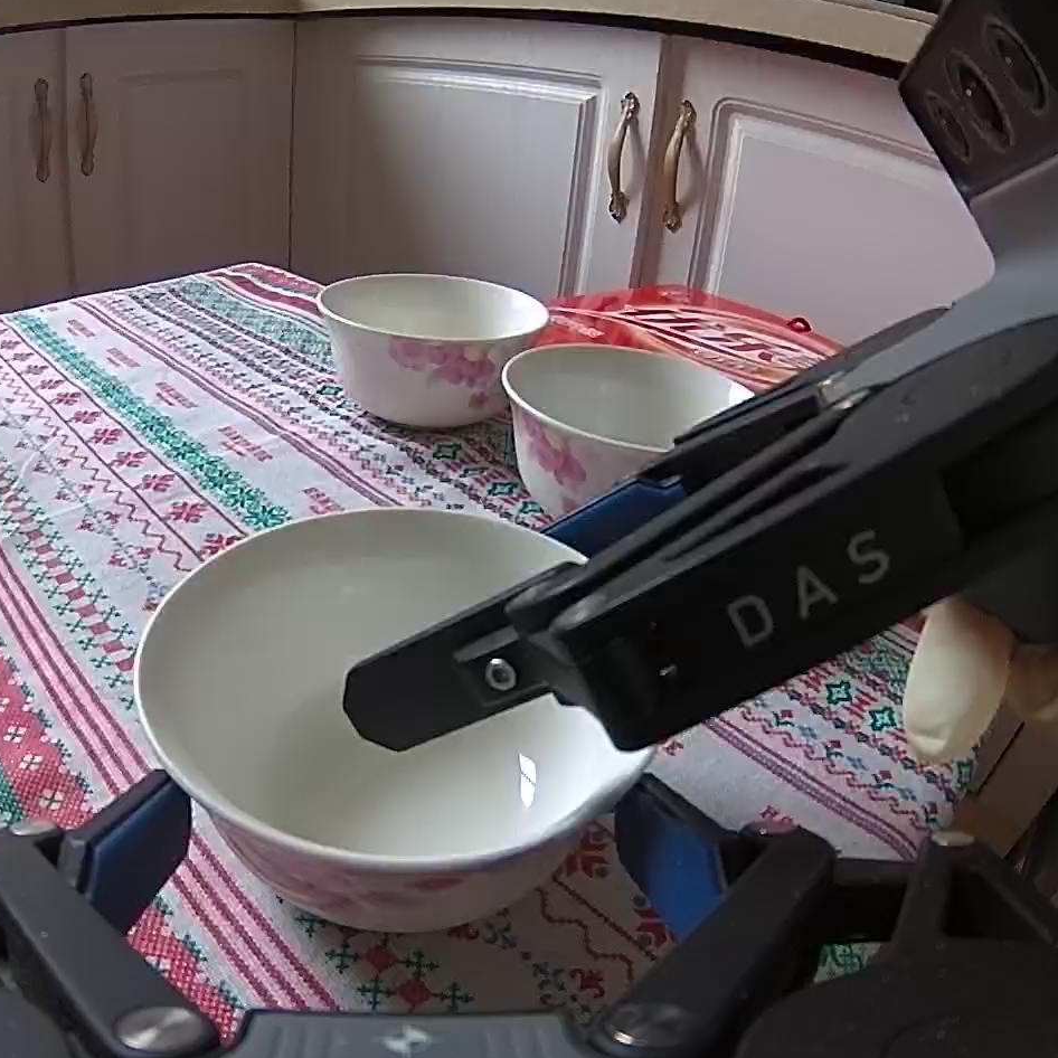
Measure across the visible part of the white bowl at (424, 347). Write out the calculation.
Physical size: about 8.3 cm
Edges: (333, 351), (519, 351)
Apparent size = 519 - 333 = 186 px
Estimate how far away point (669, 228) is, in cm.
80.1
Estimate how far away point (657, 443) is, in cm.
34.6
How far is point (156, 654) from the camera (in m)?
0.17
